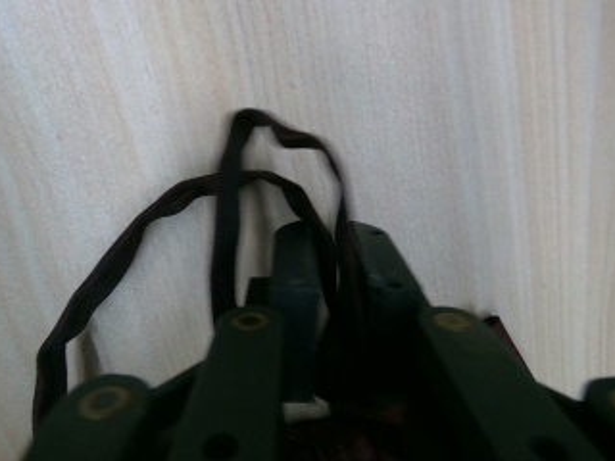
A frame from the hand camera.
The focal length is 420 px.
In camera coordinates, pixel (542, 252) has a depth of 13.0cm.
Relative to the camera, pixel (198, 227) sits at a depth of 10.7cm.
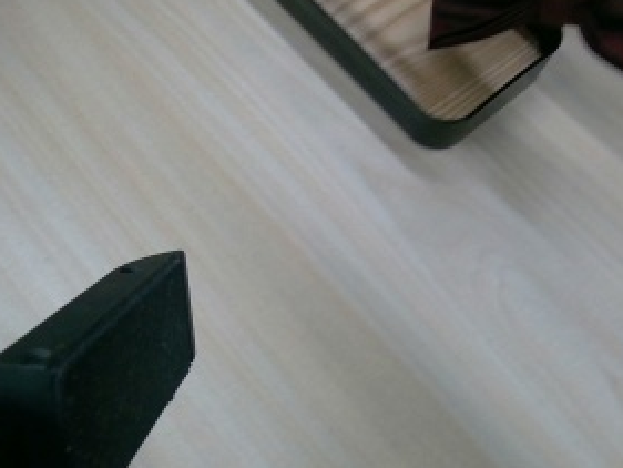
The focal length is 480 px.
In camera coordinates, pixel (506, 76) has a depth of 25.7cm.
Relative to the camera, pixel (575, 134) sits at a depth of 25.4cm.
